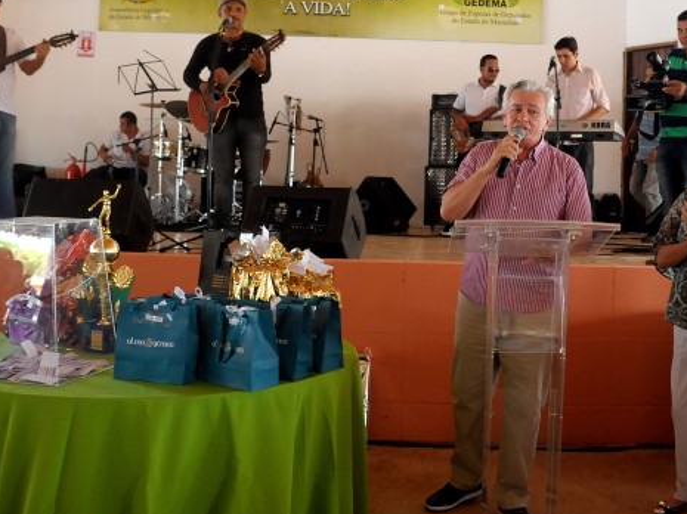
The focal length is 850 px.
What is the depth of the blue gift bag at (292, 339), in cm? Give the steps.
Edges: (292, 297), (296, 381)
True span ≈ 20.9 cm
Span in pixels = √((296 - 292)² + (381 - 297)²) = 84 px
Distance from the camera = focal length × true span / span in pixels = 850 × 20.9 / 84 = 211.5 cm
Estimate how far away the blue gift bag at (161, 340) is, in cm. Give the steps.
Edges: (156, 296), (156, 383)
True span ≈ 20.6 cm
Span in pixels = 383 - 296 = 87 px
Distance from the camera = focal length × true span / span in pixels = 850 × 20.6 / 87 = 201.3 cm
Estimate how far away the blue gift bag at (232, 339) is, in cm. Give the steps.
Edges: (237, 301), (237, 390)
True span ≈ 20.9 cm
Span in pixels = 390 - 301 = 89 px
Distance from the camera = focal length × true span / span in pixels = 850 × 20.9 / 89 = 199.6 cm
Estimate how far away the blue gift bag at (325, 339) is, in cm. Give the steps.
Edges: (327, 296), (328, 372)
True span ≈ 19.8 cm
Span in pixels = √((328 - 327)² + (372 - 296)²) = 76 px
Distance from the camera = focal length × true span / span in pixels = 850 × 19.8 / 76 = 221.4 cm
